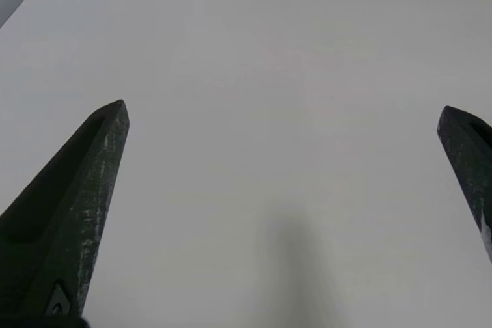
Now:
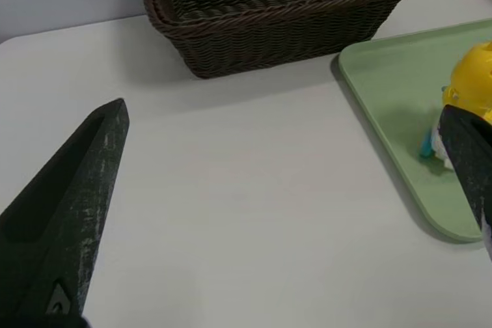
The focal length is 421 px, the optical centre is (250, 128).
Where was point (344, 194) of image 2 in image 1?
[477, 51]
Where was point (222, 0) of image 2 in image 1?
out of view
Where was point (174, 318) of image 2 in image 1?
[237, 125]
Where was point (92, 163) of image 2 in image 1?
on the gripper
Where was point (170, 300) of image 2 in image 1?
[237, 109]
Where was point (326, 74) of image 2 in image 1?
out of view
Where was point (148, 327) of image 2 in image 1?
[204, 128]
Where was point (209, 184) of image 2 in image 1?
[305, 22]
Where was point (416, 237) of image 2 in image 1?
out of view
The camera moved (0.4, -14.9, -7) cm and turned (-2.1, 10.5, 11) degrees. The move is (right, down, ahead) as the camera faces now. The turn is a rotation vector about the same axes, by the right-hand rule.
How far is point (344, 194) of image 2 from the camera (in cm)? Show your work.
In image 1: (477, 51)
Lens distortion: small
Corrected for the turn = (477, 51) rotated by (2.1, -10.5, -11) degrees = (369, 9)
Disparity in y = 9 − 194 = -185 px
Pixels from centre = 9 − 128 = -119 px
Depth = (focal length × move down − pixels from centre × move ahead) ÷ disparity = (421 × (-14.9) − (-119) × (-7)) ÷ (-185) = (-6272.9 − 833) ÷ (-185) = -7105.9 ÷ (-185) = 38.4 cm
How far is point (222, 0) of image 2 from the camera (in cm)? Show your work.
In image 1: out of view, so can't triangulate
Estimated depth ≈ 57.8 cm
